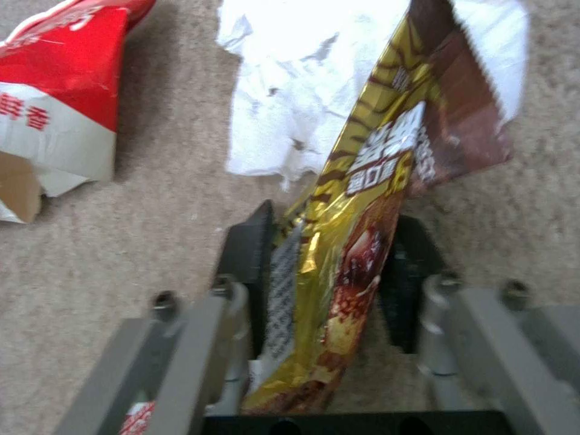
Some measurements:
Q: Let me know the depth of pixel (414, 285). Reply in plain English.
A: Somewhere near 3.6 in.
Q: From the viewpoint of this shot, is pixel (404, 288) under 2 in away?
A: no
Q: Give the depth of pixel (404, 280) relative to the camera. Reply in plain English.
A: Pixel (404, 280) sits about 3.7 in away.
Q: Depth to pixel (432, 299), please. Reply in plain English.
A: Around 3.3 in.
Q: Based on this photo, what's the distance between pixel (434, 277) and pixel (404, 288)? Reply in plain English.
A: Around 0.4 in, point to point.
Q: In the actual world, pixel (414, 285) is how far from pixel (432, 299)? Reply in plain English.
A: 0.3 in
Q: Is pixel (434, 277) at less than 1.9 in from the camera?
A: no
